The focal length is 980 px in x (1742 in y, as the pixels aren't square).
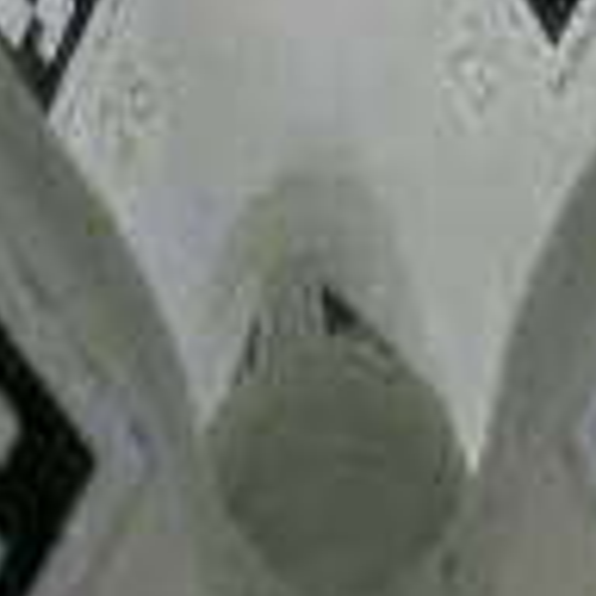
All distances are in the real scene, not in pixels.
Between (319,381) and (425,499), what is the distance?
0.049ft

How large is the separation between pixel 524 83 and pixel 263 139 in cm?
4.6

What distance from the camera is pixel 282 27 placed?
0.17 metres

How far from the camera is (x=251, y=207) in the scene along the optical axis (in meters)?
0.17

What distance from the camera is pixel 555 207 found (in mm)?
175

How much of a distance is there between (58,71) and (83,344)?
4.70 inches

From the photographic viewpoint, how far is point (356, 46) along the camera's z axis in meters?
0.17

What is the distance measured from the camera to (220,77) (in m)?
0.17

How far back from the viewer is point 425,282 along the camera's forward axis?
17.7 centimetres

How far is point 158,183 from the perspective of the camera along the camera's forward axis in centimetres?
17.3

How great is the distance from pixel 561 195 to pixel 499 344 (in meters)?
0.02

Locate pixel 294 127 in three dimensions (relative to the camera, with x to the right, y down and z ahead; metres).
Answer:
(-0.001, -0.017, 0.172)

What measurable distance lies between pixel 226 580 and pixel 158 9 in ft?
0.37

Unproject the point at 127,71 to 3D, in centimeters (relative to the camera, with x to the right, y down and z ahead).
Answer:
(-2.9, -2.2, 17.0)

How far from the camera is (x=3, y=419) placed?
2.37 inches

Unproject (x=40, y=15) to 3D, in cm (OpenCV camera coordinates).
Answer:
(-4.4, -2.7, 16.8)

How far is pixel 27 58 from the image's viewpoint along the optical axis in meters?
0.17
